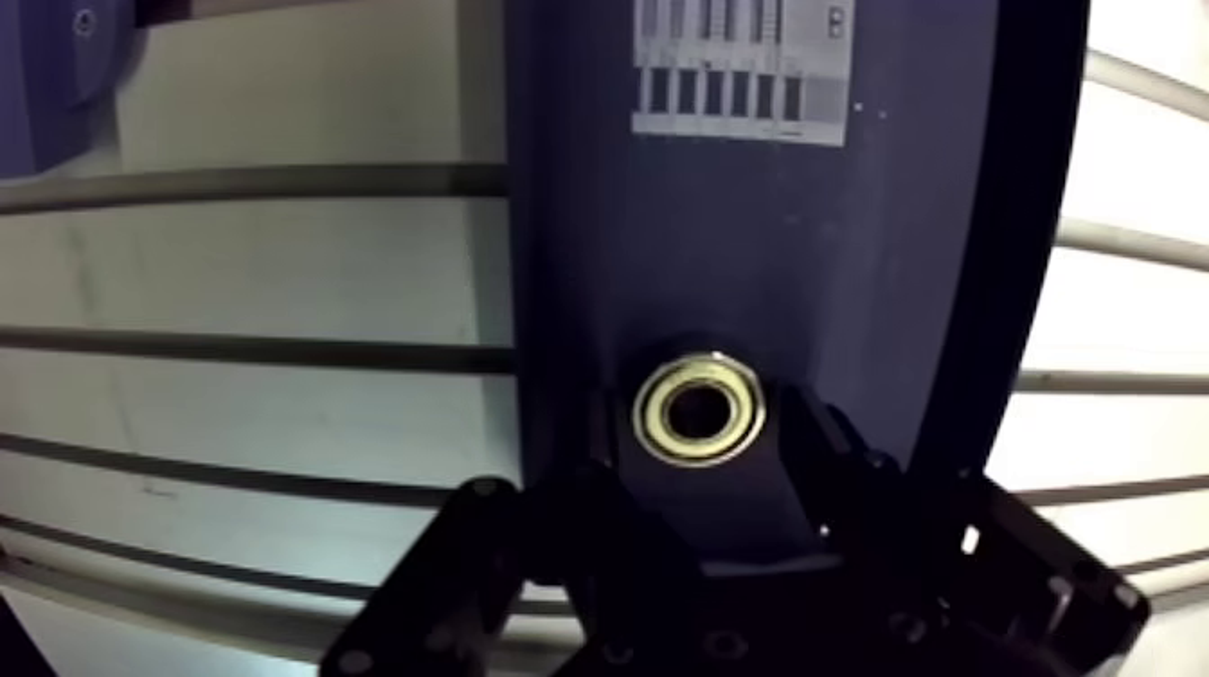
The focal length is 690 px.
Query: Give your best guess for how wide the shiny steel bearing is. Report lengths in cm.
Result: 3.3 centimetres.
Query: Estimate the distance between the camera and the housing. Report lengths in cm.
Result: 13.0 centimetres.
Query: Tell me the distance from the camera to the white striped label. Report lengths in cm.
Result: 14.3 centimetres.
